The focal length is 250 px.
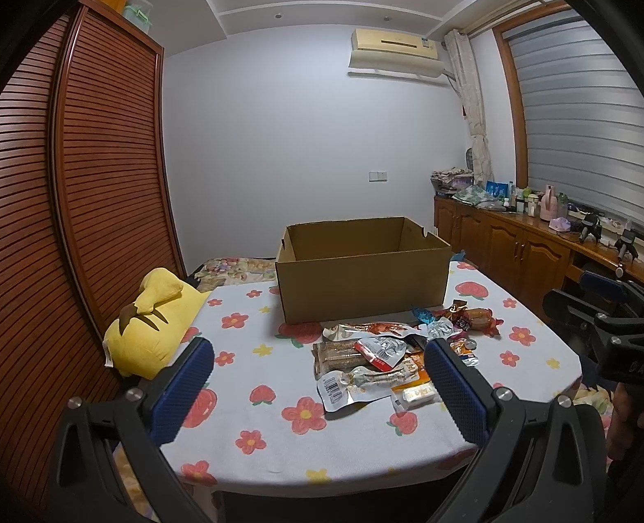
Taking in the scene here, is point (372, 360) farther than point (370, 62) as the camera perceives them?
No

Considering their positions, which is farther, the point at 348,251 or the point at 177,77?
the point at 177,77

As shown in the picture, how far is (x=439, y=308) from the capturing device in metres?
0.443

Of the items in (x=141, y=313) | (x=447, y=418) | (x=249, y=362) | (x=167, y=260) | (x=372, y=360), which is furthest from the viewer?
(x=167, y=260)

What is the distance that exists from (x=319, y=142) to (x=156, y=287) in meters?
1.815

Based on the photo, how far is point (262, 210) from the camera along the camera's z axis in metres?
2.156

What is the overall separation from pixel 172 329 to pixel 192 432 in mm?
451

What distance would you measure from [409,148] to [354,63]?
36.78 inches

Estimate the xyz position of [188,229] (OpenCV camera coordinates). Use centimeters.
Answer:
(-126.0, -30.6, 213.0)

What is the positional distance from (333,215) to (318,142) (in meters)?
0.674

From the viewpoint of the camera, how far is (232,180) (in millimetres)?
2025

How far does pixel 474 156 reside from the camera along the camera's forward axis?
69.19 inches

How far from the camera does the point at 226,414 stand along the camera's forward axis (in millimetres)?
258

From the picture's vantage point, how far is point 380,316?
0.443 metres

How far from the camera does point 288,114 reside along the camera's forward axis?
187.3cm

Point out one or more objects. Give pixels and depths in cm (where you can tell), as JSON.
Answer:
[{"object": "open cardboard box", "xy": [363, 277], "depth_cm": 40.9}, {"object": "yellow plush pillow", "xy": [154, 323], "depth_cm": 55.3}, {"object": "slatted wooden wardrobe", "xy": [96, 179]}, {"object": "flowered cloth", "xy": [256, 425], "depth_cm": 24.6}]

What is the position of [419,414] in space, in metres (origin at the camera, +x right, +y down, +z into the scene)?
(0.116, 0.181, 0.242)

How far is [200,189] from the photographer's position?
2.014m
